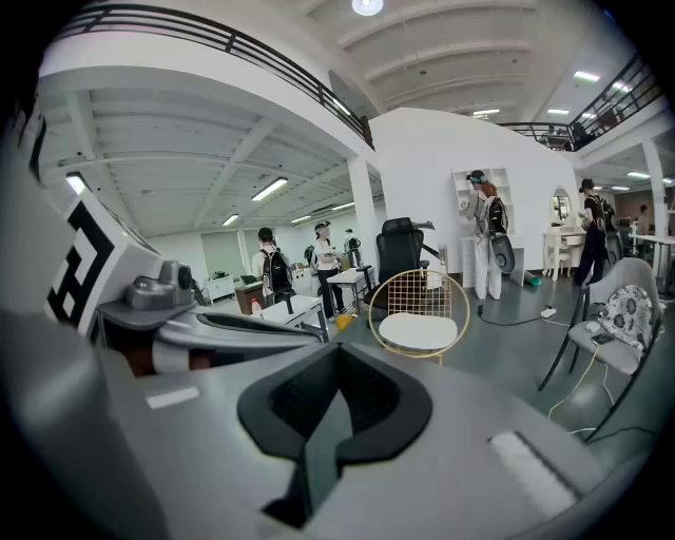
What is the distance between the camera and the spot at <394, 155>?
2.72 m
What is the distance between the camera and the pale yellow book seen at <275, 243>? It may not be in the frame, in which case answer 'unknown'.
unknown
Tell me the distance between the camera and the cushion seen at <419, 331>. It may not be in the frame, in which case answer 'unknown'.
0.74 m
